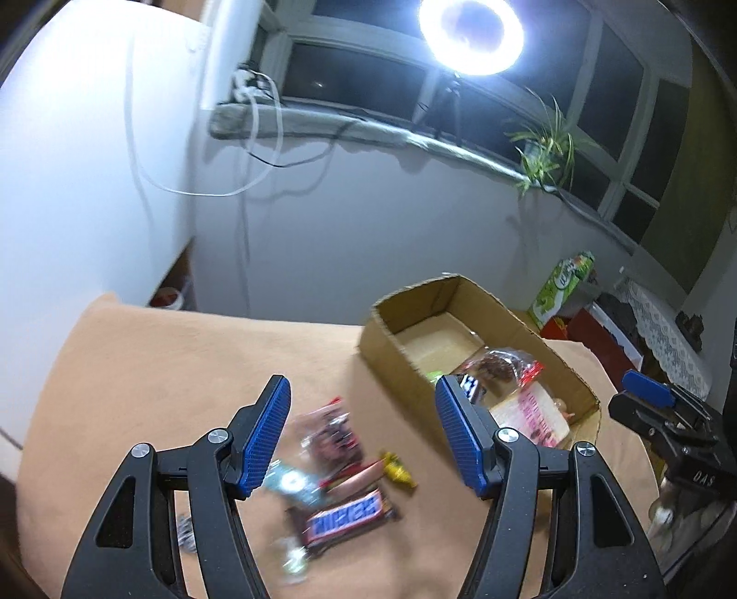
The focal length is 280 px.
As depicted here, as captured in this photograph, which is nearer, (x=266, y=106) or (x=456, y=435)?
(x=456, y=435)

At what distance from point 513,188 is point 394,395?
643 mm

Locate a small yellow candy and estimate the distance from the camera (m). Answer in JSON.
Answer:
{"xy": [398, 469], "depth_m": 0.193}

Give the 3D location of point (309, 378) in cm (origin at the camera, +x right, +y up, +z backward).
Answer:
(-5.1, -6.9, -25.9)

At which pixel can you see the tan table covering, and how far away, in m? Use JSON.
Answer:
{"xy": [161, 368], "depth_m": 0.215}

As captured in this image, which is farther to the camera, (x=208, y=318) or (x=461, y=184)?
(x=461, y=184)

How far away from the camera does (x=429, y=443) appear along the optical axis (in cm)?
23.5

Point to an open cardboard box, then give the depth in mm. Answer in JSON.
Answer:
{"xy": [392, 341], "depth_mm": 236}

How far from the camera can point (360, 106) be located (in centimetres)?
109.2

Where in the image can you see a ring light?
(469, 32)

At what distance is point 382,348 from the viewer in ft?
0.831

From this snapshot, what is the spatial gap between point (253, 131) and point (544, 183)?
748 mm

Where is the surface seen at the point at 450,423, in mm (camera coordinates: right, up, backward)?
(32, -43, -95)

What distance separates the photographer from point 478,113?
1110mm

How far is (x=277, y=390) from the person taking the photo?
0.104m

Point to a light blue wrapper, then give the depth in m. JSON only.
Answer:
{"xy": [289, 483], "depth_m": 0.176}

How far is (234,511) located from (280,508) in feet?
0.502

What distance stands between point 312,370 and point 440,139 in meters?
0.644

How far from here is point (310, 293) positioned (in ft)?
2.543

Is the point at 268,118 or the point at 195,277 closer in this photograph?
the point at 268,118

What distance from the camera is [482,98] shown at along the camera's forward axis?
1.051 meters

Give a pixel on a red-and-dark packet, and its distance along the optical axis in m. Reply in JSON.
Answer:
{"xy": [333, 433], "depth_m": 0.191}

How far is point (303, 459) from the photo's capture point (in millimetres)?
199
